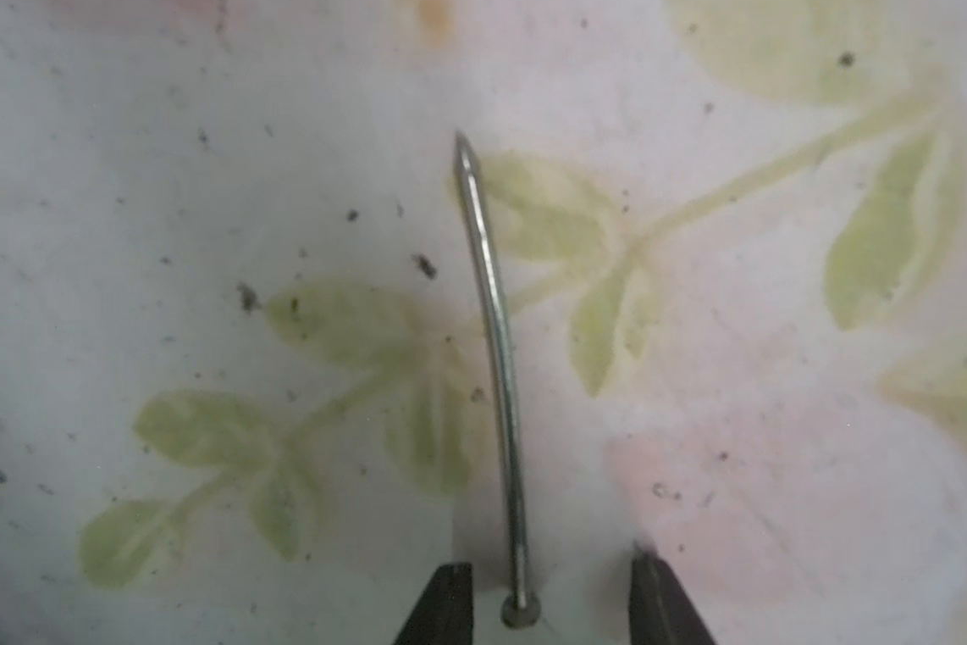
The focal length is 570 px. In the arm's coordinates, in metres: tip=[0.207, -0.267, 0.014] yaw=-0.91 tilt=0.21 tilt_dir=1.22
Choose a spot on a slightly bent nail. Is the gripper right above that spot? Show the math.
Slightly bent nail: pixel (496, 351)
Going straight down, the gripper lands at: (554, 577)
Gap right in the picture ~ -0.009 m
Gap up in the picture ~ 0.040 m
Picture right, in the arm's axes = (cos(yaw), sin(yaw)) = (cos(-0.91), sin(-0.91)) = (0.614, -0.790)
Picture up, in the arm's axes = (-sin(yaw), cos(yaw)) = (0.790, 0.614)
Move = gap right * picture right + gap up * picture up = -0.009 * (0.614, -0.790) + 0.040 * (0.790, 0.614) = (0.026, 0.032) m
Target = tip + move = (0.207, -0.267) + (0.026, 0.032) = (0.233, -0.235) m
Distance to move = sqrt(0.026**2 + 0.032**2) = 0.041 m
Lined up (within 0.02 m)? 0.041 >= 0.02, so no
